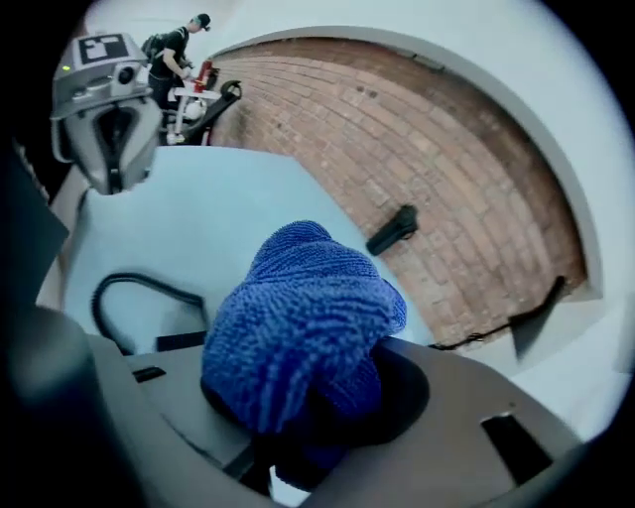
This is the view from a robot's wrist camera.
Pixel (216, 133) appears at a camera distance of 1399 millimetres.
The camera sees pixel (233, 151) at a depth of 471 millimetres.
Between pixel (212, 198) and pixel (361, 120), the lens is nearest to pixel (212, 198).
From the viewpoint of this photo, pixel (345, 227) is 549 millimetres away.
